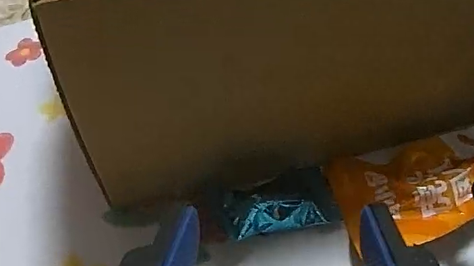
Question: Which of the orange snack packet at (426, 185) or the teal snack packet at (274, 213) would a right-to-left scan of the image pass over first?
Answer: the orange snack packet

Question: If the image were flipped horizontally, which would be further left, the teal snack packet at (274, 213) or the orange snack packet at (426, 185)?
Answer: the orange snack packet

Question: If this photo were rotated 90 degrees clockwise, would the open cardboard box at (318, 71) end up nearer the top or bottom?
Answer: bottom

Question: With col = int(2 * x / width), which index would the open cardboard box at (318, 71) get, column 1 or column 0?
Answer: column 1

